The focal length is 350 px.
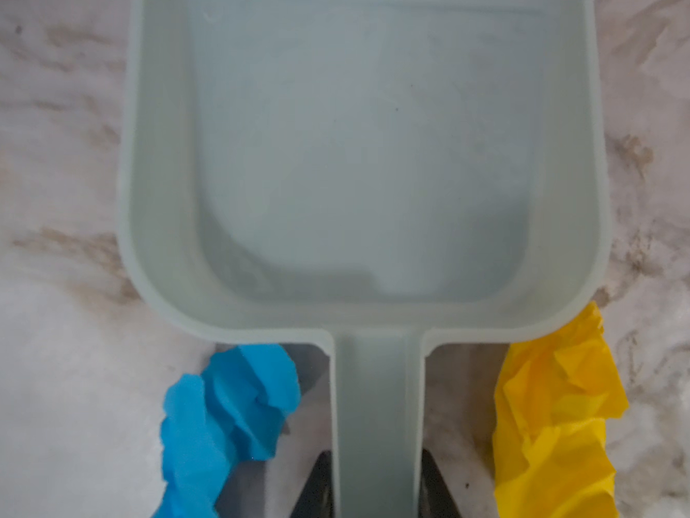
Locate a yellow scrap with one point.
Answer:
[557,420]

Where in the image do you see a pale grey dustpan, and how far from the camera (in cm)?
[365, 136], 10.8 cm

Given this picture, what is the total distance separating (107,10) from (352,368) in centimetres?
12.4

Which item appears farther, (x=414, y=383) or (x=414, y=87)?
(x=414, y=87)

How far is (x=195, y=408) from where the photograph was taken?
9.2 centimetres

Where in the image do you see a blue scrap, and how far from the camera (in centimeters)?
[226, 432], 9.3 centimeters

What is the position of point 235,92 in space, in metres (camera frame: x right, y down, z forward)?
(-0.032, -0.045, 0.108)

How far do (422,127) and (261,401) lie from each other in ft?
0.296

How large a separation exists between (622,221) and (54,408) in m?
0.183

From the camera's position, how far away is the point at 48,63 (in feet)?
0.374

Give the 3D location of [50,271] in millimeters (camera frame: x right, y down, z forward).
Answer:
(-86, 4, 109)

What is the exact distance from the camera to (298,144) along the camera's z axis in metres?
0.108

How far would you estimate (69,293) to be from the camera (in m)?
0.109

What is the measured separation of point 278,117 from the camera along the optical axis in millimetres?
108

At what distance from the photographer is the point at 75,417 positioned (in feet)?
0.347

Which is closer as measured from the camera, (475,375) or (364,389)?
(364,389)

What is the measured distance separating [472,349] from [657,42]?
0.377 feet

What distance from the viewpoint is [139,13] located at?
0.101 meters

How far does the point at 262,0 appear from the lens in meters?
0.111
